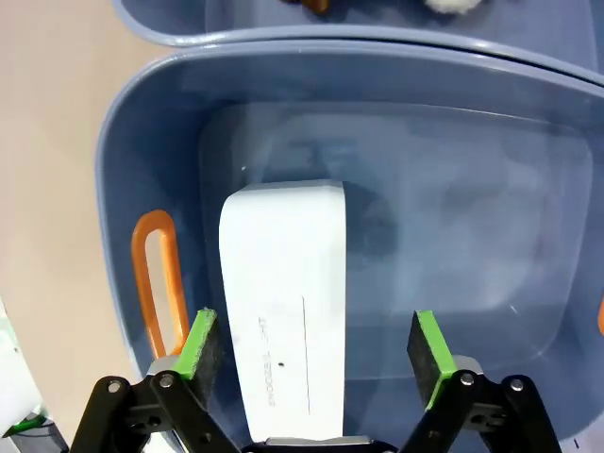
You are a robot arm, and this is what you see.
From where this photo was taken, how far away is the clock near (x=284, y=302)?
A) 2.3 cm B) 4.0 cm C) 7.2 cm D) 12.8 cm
D
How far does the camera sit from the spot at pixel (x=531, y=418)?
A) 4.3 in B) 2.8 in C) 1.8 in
B
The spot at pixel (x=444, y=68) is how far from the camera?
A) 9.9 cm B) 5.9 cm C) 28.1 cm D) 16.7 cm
A
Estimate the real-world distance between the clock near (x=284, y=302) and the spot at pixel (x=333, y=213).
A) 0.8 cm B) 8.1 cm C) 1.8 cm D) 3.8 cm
D
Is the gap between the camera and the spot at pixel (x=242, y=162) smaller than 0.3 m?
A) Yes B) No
A
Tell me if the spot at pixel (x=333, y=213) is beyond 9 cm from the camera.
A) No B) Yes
B
